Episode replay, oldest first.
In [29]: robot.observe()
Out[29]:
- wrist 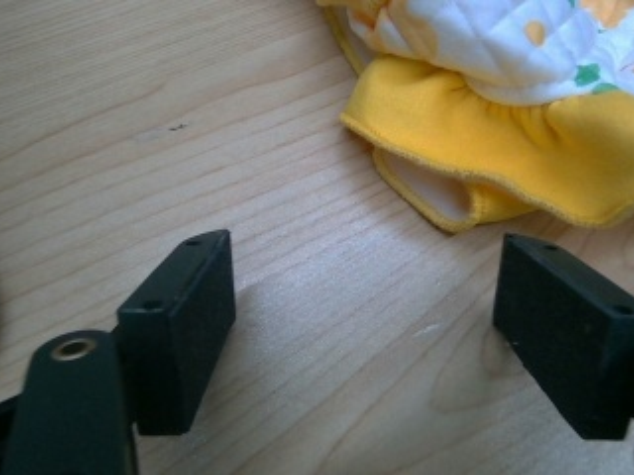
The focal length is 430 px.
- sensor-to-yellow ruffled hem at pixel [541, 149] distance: 11.1 cm.
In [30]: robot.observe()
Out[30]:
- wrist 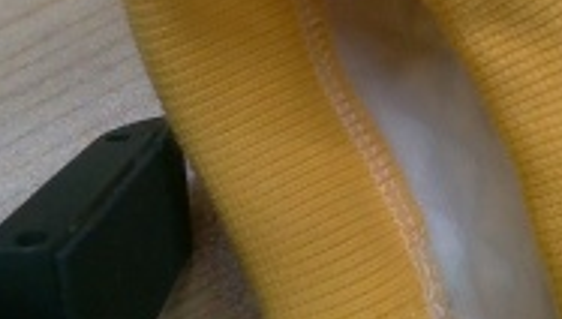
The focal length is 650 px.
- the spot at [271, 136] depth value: 8.2 cm.
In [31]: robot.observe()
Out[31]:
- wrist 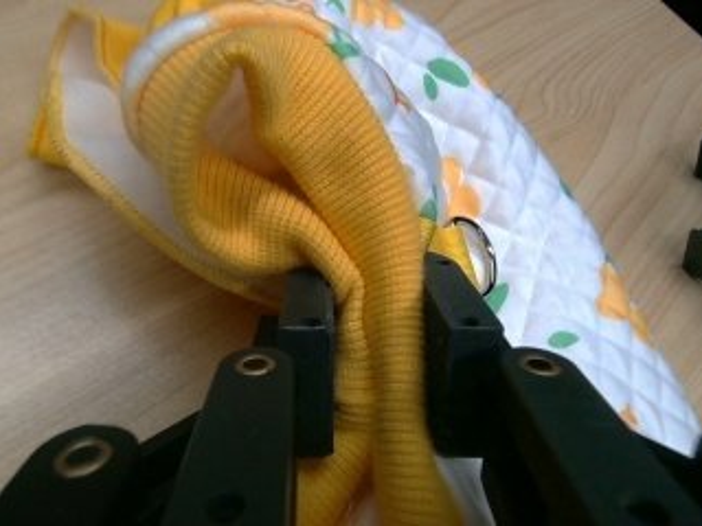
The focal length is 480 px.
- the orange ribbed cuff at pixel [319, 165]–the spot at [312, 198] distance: 0.7 cm.
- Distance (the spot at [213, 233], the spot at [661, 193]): 23.1 cm.
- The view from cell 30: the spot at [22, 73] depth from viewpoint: 11.4 cm.
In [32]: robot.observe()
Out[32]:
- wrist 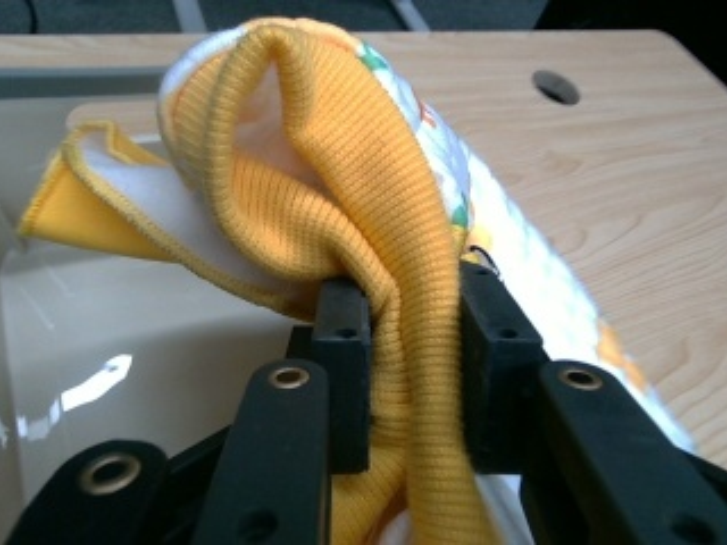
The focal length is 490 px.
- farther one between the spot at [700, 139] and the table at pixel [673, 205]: The spot at [700, 139].
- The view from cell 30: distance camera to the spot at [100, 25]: 11.6 cm.
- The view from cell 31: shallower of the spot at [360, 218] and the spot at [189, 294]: The spot at [360, 218].
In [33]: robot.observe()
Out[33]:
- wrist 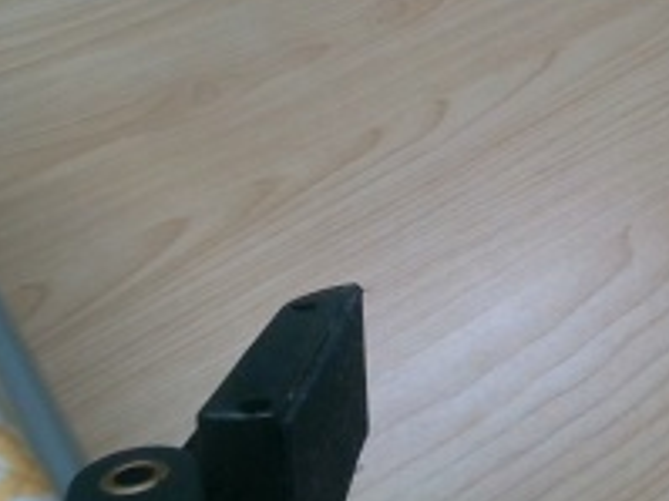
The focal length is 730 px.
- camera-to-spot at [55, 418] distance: 13.7 cm.
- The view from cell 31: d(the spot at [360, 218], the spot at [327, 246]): 0.8 cm.
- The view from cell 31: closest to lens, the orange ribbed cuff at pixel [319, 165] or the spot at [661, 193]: The orange ribbed cuff at pixel [319, 165].
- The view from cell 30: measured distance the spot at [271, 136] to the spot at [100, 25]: 5.0 cm.
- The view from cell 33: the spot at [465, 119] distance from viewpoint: 30.4 cm.
